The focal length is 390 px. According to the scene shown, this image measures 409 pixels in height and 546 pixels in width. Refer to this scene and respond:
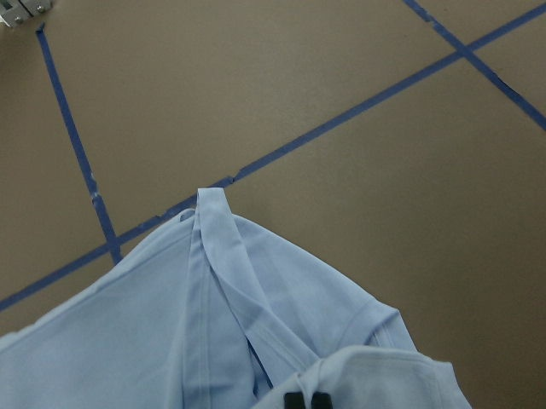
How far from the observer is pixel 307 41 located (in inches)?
17.26

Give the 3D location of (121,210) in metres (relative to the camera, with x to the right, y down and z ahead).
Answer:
(-0.148, 0.007, 0.383)

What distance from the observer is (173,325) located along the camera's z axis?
12.53 inches

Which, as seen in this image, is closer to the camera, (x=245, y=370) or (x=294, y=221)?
(x=245, y=370)

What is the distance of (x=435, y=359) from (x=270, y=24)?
1.263 ft

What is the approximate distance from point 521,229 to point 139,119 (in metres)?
0.38

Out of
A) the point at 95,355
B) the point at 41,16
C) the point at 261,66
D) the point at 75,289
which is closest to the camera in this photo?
the point at 95,355

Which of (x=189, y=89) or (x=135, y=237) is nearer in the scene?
(x=135, y=237)

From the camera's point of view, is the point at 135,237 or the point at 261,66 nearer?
the point at 135,237

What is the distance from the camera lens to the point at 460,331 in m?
0.29

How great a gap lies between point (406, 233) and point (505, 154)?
115 millimetres

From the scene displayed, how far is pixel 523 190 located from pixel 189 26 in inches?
15.82

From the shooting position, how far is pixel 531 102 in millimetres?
361

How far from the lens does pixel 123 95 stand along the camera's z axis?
1.476ft

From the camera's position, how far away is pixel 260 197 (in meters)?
0.36

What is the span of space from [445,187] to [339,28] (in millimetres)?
220

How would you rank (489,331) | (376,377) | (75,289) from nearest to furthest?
(376,377), (489,331), (75,289)

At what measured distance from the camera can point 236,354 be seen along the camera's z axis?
29.7 centimetres

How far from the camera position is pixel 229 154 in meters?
0.39

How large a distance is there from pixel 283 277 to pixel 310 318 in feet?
0.13

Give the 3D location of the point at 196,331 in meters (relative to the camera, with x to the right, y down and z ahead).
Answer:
(-0.060, 0.100, 0.308)

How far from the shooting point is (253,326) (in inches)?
12.19

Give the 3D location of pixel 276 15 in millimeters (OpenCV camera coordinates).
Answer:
(3, -221, 464)
